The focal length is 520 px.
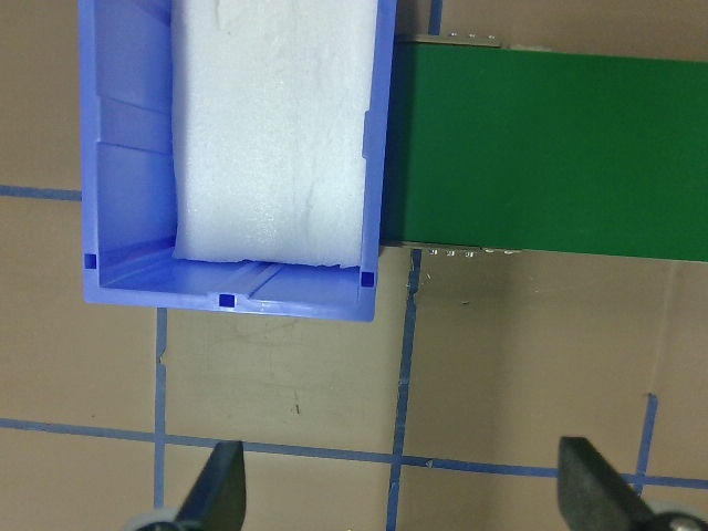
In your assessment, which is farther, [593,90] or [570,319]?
[570,319]

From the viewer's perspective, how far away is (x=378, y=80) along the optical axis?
1.106 ft

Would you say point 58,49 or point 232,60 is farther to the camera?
point 58,49

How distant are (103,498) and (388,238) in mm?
418

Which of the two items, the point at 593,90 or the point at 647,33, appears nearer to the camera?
the point at 593,90

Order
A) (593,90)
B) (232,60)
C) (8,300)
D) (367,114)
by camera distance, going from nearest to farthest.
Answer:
(367,114), (593,90), (232,60), (8,300)

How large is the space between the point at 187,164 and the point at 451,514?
43.1 centimetres

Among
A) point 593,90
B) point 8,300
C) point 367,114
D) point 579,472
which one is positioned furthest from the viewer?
point 8,300

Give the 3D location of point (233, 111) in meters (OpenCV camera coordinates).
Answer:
(-0.110, -0.131, 0.441)

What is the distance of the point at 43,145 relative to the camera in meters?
0.48

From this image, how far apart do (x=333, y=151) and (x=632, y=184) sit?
0.24m

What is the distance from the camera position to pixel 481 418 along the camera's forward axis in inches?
20.24

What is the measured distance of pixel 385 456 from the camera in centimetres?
52.4

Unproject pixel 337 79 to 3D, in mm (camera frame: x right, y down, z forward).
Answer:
(-21, -156, 433)

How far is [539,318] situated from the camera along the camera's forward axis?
0.49 meters

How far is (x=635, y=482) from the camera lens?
0.52m

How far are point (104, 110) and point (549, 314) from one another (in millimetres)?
413

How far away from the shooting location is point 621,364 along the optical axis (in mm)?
500

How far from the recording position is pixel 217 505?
0.370 ft

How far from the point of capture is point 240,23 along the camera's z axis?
16.96 inches

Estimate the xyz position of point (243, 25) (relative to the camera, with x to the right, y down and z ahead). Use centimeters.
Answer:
(-10.0, -20.0, 43.1)

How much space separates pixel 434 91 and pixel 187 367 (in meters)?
0.35

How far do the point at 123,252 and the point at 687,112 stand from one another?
1.464 feet
